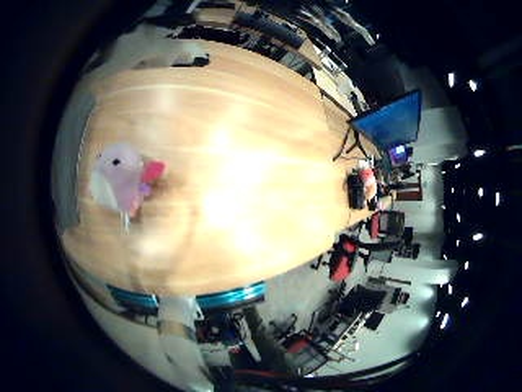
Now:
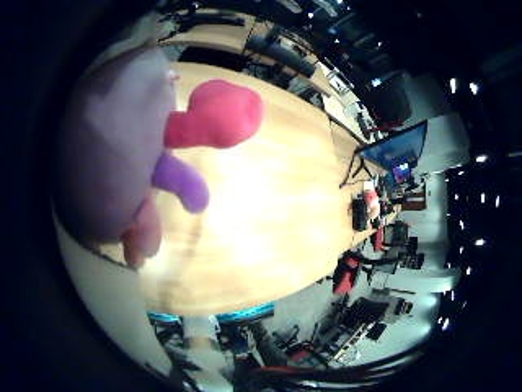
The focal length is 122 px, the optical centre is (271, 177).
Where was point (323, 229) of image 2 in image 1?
[316, 199]
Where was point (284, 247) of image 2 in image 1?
[271, 214]
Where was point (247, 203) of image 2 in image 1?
[226, 159]
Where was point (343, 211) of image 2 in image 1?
[338, 186]
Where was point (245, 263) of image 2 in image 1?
[224, 231]
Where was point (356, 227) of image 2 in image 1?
[352, 204]
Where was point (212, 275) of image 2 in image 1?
[185, 244]
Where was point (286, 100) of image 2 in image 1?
[273, 68]
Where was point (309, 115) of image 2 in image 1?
[299, 86]
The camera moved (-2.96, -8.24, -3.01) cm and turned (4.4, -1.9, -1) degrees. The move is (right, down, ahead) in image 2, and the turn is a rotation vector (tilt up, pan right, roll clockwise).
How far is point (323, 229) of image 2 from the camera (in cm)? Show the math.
In image 1: (316, 199)
Lens distortion: too large to triangulate
Depth by eye ≈ 40.4 cm
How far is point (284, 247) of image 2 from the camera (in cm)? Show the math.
In image 1: (271, 214)
Lens distortion: too large to triangulate
Depth by eye ≈ 31.7 cm
